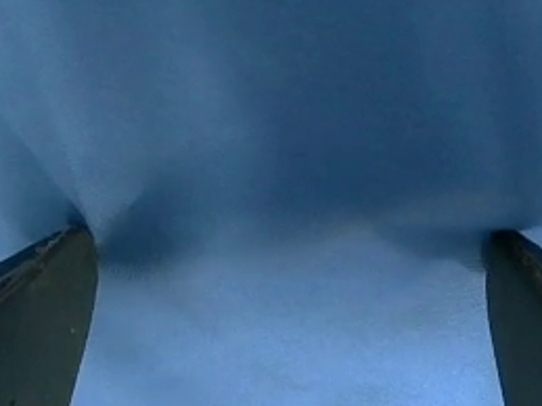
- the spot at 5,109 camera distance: 13 cm
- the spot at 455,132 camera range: 13 cm
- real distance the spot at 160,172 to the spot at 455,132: 5 cm
